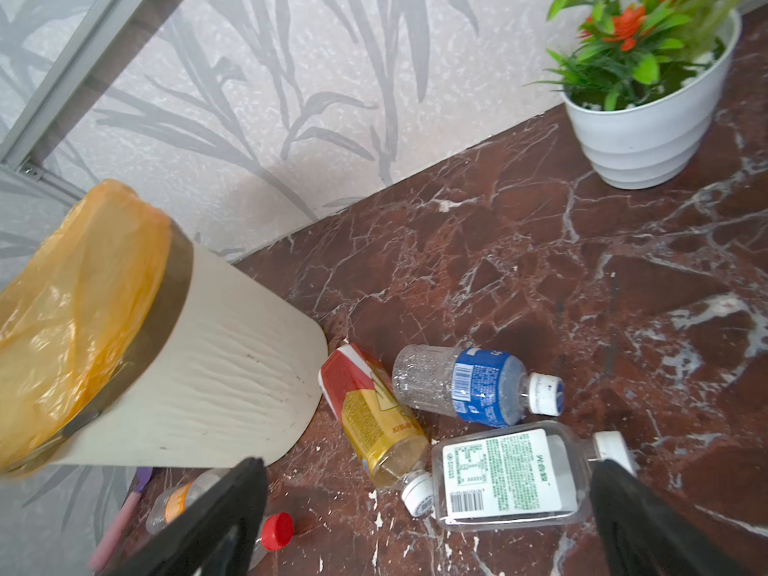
How far forward until the jaws are level with the potted plant in inches?
8.9
What planar nudge makes the fingers point straight at the potted plant in inches?
6.7 right, 4.2 up
find the forward offset of the green-and-white label from the fingertips along the gripper's axis
I need it in inches.
4.5
